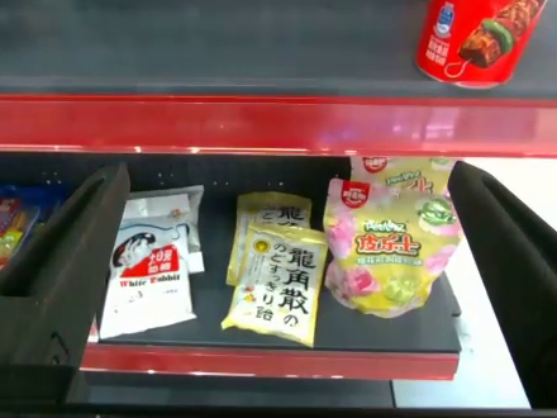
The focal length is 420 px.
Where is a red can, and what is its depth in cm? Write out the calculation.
Position in the image: (485, 8)
Opposite edges: (432, 1), (532, 31)
Span in pixels = √((532 − 432)² + (31 − 1)²) = 104 px
Actual span ≈ 6.2 cm
Distance = focal length × actual span ÷ span in pixels = 420 × 6.2 ÷ 104 = 25.0 cm
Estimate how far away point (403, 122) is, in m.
0.276
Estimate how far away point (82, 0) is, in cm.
39.9
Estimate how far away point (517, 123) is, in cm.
27.9
